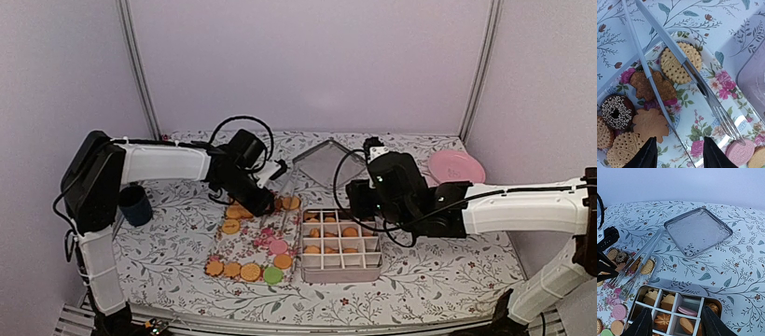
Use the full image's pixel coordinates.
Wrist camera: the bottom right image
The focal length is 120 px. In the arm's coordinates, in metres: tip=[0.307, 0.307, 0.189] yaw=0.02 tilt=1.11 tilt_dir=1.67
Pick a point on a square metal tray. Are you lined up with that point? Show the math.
Square metal tray: at (697, 231)
Spot straight below the gripper: (688, 321)
Error right in the image ≈ 0.048 m
Error up in the image ≈ 0.274 m
Image right, in the arm's axes = (cos(yaw), sin(yaw)) = (cos(0.02), sin(0.02)) = (1.000, 0.020)
Image up, in the arm's axes = (-sin(yaw), cos(yaw)) = (-0.020, 1.000)
Move = error right × image right + error up × image up = 0.048 × (1.000, 0.020) + 0.274 × (-0.020, 1.000) = (0.043, 0.275) m
New position = tip + move = (0.307, 0.307) + (0.043, 0.275) = (0.350, 0.582) m
Length of the move = √(0.043² + 0.275²) = 0.278 m
Lined up (within 0.02 m)? 0.278 ≥ 0.02, so no
